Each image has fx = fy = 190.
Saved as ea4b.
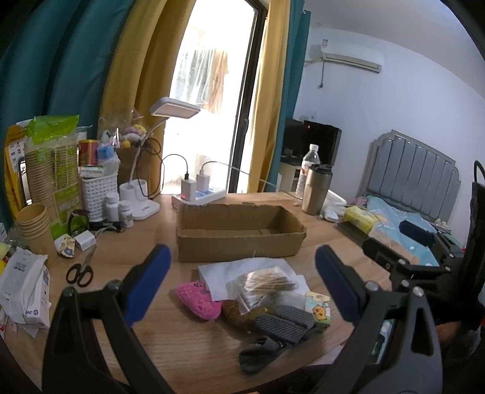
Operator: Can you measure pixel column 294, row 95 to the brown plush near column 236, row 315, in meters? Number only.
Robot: 1.920
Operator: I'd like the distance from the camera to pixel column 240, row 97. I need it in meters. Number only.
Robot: 1.303
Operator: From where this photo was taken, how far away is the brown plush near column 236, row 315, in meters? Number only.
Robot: 0.213
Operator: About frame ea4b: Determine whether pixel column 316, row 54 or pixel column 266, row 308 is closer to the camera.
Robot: pixel column 266, row 308
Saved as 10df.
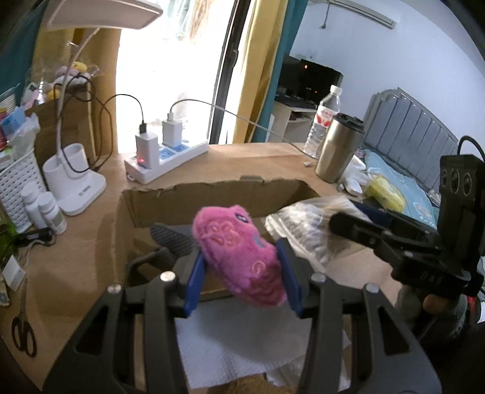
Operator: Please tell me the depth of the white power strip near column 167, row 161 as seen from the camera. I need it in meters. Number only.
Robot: 0.322
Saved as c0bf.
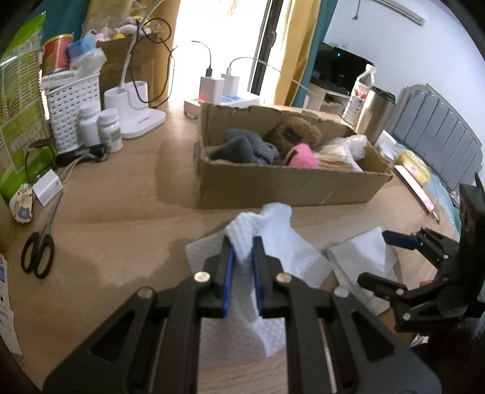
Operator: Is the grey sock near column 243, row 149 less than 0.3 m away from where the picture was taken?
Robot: Yes.
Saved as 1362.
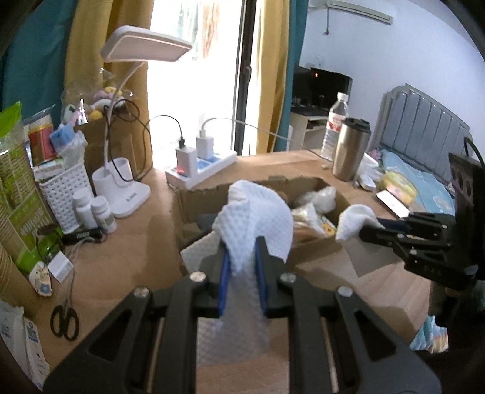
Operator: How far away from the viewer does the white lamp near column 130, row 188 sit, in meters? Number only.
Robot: 0.342
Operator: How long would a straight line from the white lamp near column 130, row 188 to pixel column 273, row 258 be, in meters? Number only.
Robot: 0.354
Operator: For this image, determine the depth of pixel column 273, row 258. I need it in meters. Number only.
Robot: 0.095
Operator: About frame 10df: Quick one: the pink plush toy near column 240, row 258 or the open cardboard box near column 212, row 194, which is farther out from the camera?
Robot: open cardboard box
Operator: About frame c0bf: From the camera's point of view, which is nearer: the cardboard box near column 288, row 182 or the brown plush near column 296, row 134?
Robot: cardboard box
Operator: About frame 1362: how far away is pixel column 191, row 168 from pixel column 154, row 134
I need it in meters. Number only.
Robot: 1.782
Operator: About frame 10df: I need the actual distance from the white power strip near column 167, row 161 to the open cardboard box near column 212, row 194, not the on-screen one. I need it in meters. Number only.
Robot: 0.149
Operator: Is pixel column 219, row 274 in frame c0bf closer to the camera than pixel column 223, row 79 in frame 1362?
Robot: Yes.
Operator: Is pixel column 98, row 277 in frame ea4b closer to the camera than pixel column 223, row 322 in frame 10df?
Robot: No.
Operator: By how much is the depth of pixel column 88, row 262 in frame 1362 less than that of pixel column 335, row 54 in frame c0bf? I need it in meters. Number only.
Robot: 1.052
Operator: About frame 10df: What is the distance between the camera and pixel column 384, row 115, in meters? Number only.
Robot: 1.440
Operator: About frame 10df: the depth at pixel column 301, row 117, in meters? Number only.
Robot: 1.376
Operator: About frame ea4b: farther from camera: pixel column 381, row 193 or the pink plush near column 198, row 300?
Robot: pixel column 381, row 193
